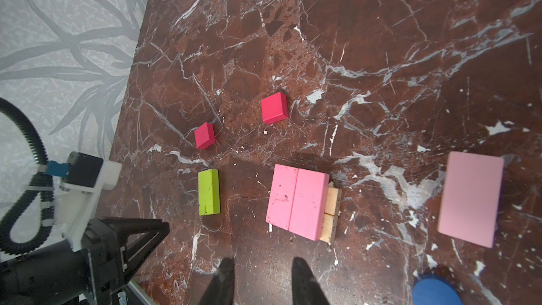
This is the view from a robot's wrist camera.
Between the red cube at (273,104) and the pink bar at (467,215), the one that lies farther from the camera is the red cube.
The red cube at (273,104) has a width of 0.034 metres.
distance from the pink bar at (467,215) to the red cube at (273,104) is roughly 0.205 metres
